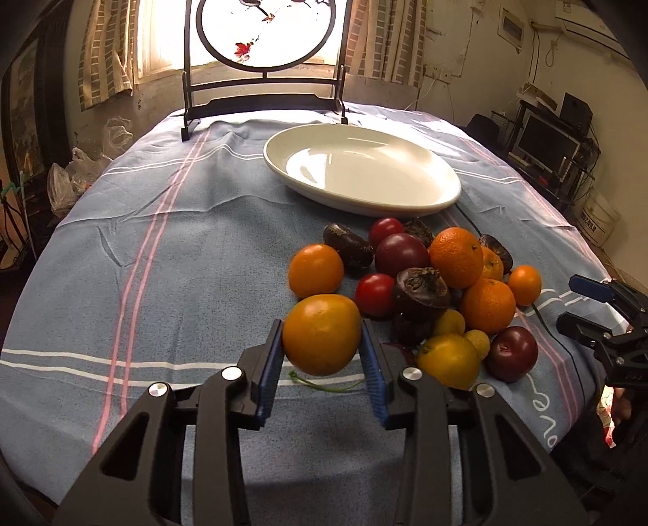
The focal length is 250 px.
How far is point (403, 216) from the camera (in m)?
0.221
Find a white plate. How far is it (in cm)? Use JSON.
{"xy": [349, 168], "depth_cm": 31.4}
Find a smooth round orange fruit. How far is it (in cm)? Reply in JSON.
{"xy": [320, 335], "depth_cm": 9.6}
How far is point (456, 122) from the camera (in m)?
1.184
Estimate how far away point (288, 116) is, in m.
0.521
